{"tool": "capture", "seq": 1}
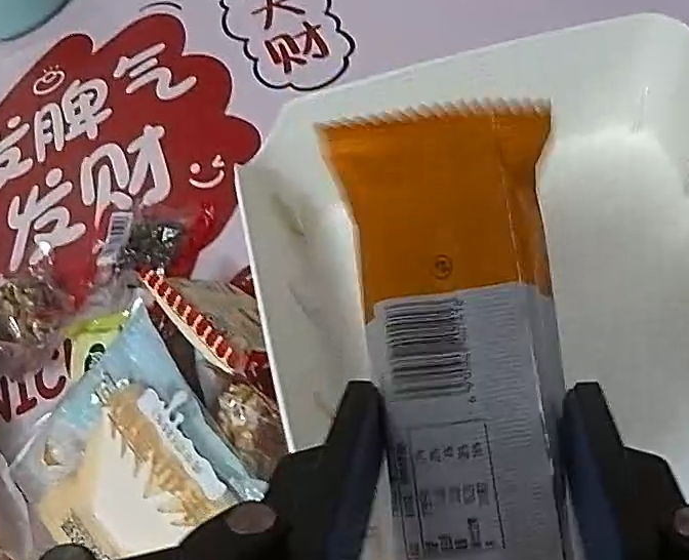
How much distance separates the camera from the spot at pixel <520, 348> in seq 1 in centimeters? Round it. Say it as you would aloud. Eleven centimetres.
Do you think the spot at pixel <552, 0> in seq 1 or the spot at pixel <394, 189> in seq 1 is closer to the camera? The spot at pixel <394, 189> in seq 1.
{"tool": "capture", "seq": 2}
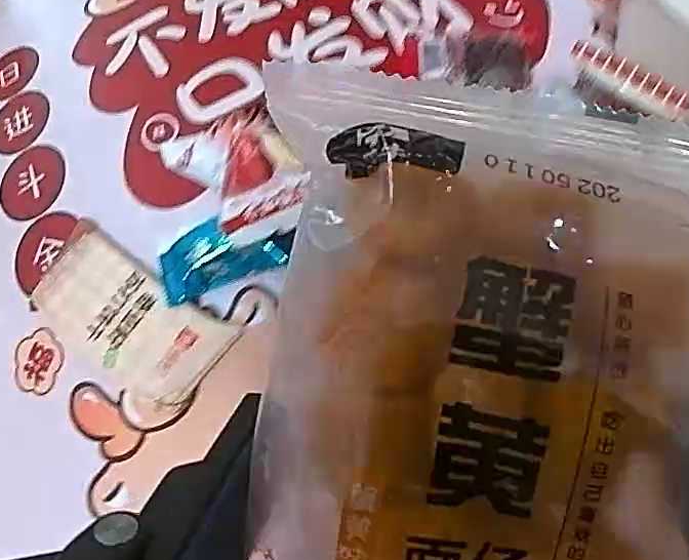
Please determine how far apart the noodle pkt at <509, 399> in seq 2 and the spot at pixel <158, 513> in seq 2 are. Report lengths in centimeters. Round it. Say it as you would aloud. Five centimetres.
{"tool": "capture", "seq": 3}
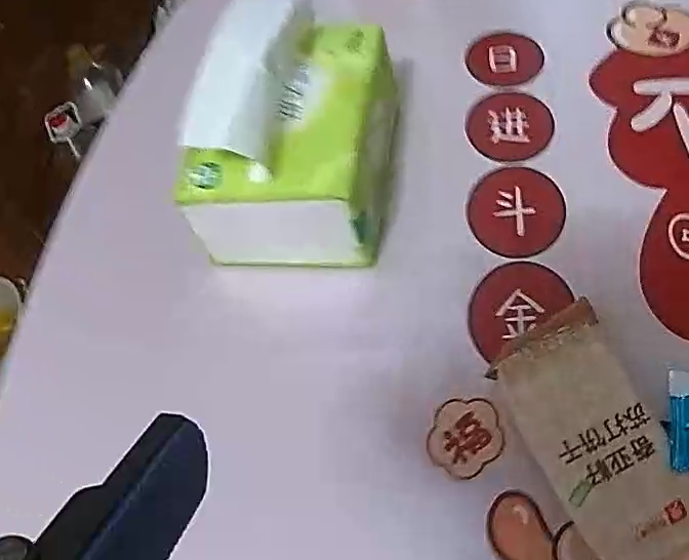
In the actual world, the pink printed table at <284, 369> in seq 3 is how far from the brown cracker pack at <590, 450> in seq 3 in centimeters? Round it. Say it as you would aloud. Sixteen centimetres.
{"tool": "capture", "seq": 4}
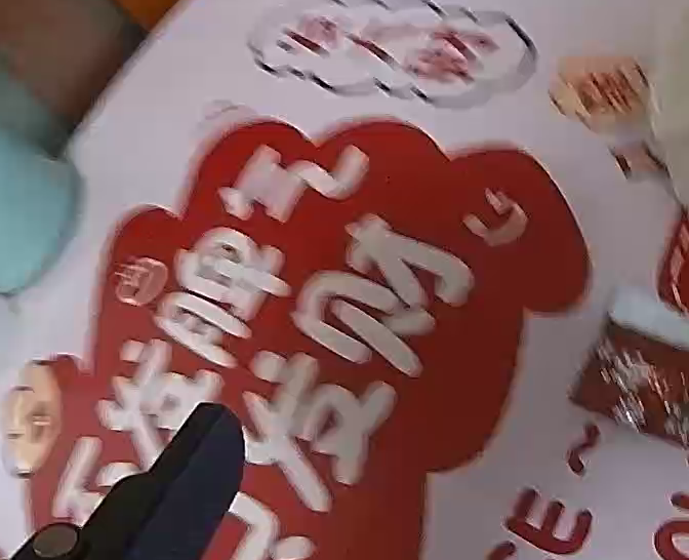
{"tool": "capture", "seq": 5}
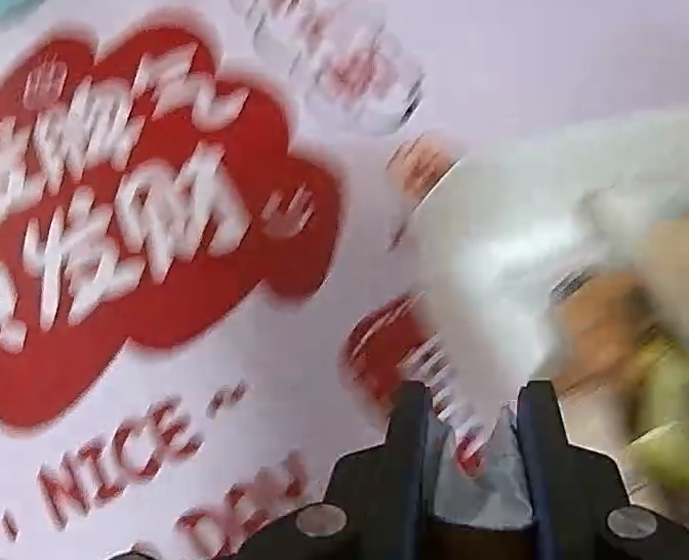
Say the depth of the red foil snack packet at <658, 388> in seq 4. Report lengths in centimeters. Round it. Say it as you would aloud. Twenty-two centimetres.
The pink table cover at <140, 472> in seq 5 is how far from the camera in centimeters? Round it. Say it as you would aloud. Thirty centimetres.
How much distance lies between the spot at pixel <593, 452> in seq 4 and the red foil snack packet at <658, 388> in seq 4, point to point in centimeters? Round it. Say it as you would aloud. Four centimetres.
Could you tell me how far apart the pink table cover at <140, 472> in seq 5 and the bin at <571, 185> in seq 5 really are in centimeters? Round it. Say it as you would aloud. Twenty-eight centimetres.
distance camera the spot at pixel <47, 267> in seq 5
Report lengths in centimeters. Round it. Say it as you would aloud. Thirty-five centimetres.
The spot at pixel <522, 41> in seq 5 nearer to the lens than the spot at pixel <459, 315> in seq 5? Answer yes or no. No.
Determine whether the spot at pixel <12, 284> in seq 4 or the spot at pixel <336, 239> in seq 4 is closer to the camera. The spot at pixel <336, 239> in seq 4.
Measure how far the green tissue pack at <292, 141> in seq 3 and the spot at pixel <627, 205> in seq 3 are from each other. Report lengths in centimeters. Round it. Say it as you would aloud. Nineteen centimetres.
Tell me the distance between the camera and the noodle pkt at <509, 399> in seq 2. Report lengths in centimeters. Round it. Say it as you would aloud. Nine centimetres.
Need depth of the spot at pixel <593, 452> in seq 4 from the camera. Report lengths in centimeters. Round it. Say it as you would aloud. Twenty-three centimetres.
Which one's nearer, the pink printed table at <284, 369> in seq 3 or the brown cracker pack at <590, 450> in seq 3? The brown cracker pack.
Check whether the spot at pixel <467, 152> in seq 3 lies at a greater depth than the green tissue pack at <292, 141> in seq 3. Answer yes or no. Yes.
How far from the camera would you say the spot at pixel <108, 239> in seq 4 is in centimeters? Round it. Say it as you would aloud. Forty-three centimetres.
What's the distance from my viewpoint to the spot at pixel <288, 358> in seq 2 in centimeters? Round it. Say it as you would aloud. Ten centimetres.
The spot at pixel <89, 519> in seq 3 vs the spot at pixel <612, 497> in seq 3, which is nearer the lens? The spot at pixel <89, 519> in seq 3.
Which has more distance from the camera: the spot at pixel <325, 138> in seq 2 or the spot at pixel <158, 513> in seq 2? The spot at pixel <325, 138> in seq 2.
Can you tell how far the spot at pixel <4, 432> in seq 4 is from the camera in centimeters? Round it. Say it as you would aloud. Thirty-nine centimetres.
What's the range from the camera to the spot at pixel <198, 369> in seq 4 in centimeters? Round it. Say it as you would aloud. Thirty-four centimetres.
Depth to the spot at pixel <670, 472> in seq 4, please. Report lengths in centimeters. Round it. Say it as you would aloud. Twenty-one centimetres.
